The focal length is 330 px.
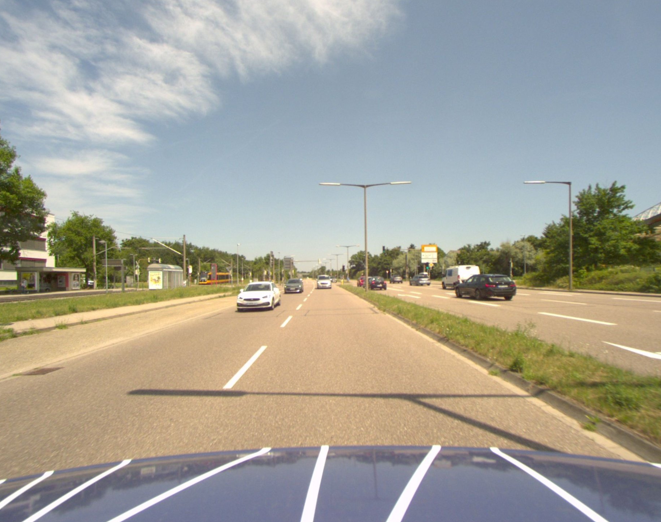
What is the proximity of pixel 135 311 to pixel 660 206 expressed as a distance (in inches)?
1651

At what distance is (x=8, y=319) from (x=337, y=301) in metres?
16.6

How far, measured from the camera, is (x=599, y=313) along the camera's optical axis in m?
12.5

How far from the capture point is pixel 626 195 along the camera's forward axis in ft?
95.8

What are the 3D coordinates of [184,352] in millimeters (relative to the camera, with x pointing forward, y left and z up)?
(7719, 3520, -2215)

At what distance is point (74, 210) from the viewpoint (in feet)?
144

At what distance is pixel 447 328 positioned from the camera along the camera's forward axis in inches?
343

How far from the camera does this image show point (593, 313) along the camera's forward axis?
12595 mm

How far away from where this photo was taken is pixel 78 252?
41983 millimetres

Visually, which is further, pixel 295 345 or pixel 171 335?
pixel 171 335

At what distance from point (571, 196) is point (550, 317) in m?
20.5

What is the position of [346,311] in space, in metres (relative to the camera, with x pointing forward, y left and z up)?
(15.98, -0.73, -2.50)

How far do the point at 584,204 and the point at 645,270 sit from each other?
8.52 metres

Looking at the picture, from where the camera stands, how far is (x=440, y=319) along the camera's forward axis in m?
10.2

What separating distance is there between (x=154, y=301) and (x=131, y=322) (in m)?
7.34

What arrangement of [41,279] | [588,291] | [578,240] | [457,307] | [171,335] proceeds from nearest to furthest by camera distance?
[171,335] → [457,307] → [588,291] → [578,240] → [41,279]

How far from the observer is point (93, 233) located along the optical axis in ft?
145

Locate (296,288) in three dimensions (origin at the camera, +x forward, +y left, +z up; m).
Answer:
(33.39, 3.54, -2.91)

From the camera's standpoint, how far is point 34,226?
31559 millimetres

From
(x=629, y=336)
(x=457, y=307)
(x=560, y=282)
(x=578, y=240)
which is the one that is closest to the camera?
(x=629, y=336)

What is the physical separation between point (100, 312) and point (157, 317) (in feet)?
10.1

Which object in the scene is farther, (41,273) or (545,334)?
(41,273)

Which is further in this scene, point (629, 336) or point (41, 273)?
point (41, 273)
